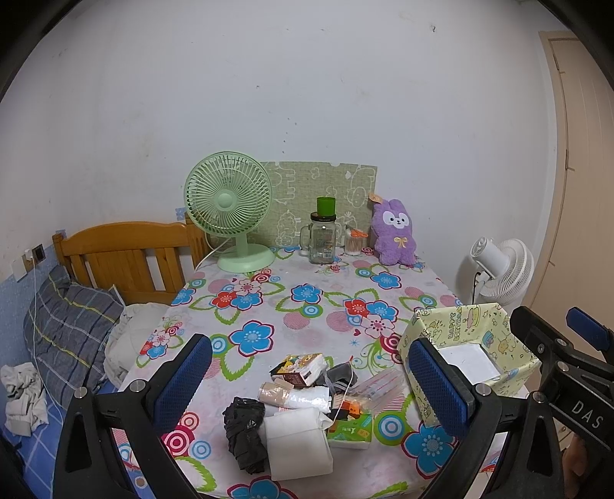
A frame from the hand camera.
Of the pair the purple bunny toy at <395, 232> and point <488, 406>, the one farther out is the purple bunny toy at <395, 232>.
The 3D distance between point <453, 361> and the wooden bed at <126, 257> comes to 43 inches.
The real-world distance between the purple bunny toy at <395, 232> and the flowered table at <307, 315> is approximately 15 inches.
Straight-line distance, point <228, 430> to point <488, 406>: 11 inches.
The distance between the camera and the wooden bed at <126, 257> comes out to 29 inches.
